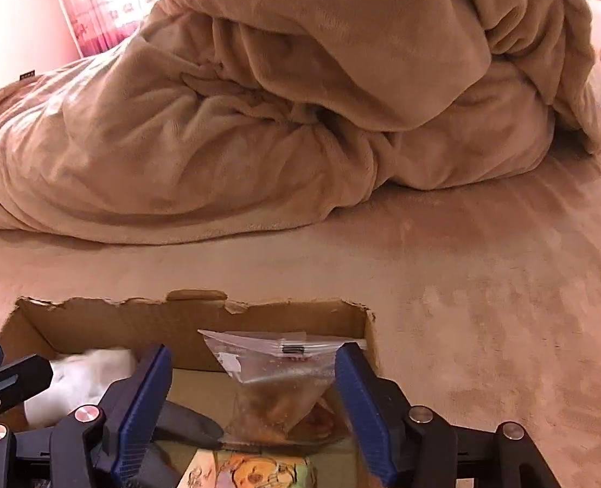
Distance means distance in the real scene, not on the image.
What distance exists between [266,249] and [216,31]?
22.6 centimetres

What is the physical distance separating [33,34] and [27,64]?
0.961 ft

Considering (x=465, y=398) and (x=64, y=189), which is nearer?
(x=465, y=398)

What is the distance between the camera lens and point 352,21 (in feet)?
0.59

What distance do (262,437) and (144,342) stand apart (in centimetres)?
10.2

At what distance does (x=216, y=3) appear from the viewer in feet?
0.69

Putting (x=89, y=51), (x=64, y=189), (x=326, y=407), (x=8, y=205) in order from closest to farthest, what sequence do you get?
(x=326, y=407) → (x=64, y=189) → (x=8, y=205) → (x=89, y=51)

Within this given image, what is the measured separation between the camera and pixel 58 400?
0.512 ft

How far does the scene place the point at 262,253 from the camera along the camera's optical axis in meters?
0.30

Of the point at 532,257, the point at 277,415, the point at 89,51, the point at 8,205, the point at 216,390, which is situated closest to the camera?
the point at 277,415

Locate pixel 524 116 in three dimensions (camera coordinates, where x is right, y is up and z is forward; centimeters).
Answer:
(26.1, 14.5, 30.0)

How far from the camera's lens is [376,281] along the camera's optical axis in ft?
0.85

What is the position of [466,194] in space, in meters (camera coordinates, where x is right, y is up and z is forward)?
(0.186, 0.056, 0.337)

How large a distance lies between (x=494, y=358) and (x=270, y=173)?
0.815 ft

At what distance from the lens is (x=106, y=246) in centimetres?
34.0

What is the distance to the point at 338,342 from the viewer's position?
14.6 centimetres

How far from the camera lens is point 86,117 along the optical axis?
273mm

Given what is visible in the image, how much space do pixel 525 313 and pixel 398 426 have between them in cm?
20.5

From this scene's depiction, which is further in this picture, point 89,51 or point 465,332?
point 89,51

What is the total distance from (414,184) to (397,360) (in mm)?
197

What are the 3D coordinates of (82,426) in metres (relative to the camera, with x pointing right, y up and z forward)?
(-0.052, -0.045, 0.060)

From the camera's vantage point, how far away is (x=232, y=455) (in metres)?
0.14

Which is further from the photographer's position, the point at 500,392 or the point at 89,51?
the point at 89,51
